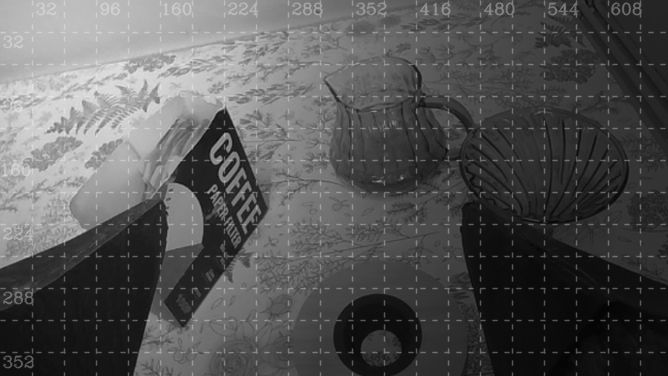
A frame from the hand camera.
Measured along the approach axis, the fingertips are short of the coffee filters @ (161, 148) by 18 centimeters.
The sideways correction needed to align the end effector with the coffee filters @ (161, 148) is 12 centimeters to the left.
